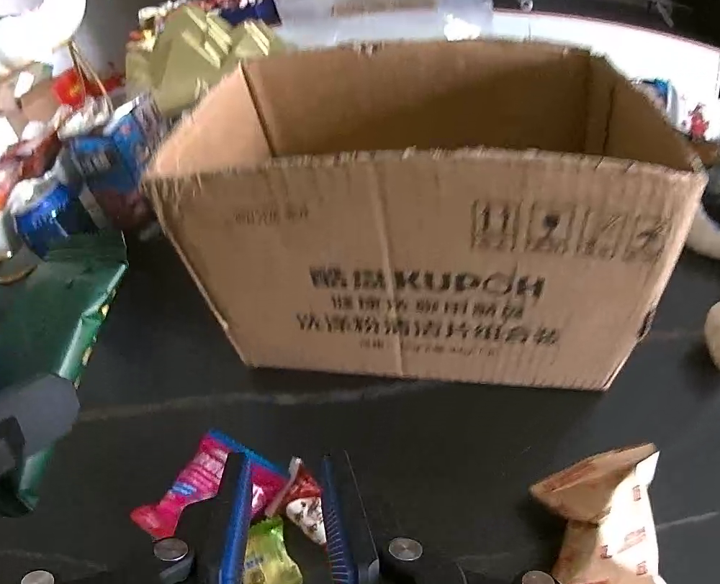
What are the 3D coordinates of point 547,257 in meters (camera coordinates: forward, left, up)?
(0.172, -0.078, 0.016)

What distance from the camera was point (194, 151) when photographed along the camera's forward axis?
0.697ft

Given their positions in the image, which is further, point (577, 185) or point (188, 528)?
point (577, 185)

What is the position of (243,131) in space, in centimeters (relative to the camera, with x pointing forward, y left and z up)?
(27.0, 7.2, 10.6)

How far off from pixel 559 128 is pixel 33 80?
2425 millimetres

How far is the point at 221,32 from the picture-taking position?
0.39 metres

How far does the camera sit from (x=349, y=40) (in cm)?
38.2

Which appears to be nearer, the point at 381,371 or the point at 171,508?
the point at 171,508

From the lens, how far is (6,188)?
1.152 ft

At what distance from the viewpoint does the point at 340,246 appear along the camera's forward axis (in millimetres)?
188

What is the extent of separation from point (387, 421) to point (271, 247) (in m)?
0.12

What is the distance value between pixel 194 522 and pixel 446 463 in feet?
0.56

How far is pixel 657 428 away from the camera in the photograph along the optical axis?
0.701 feet

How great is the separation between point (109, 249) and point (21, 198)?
295mm

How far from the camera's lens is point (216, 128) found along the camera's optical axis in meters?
0.24

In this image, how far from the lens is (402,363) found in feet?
0.81

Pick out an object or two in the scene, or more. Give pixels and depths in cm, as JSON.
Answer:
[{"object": "box", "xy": [424, 254], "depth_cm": 18.3}, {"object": "brown crumpled packet", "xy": [604, 527], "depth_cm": 15.0}, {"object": "pink packet", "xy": [194, 487], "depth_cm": 20.0}, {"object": "green sweet", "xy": [269, 563], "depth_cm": 18.1}]
